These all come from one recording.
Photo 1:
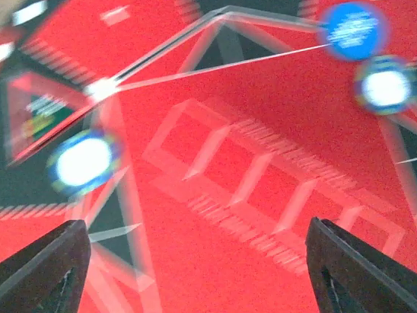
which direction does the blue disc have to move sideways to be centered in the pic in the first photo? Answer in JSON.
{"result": "left"}
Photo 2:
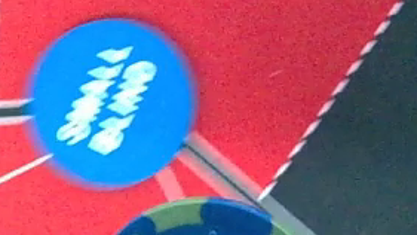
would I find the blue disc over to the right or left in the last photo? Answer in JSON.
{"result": "left"}
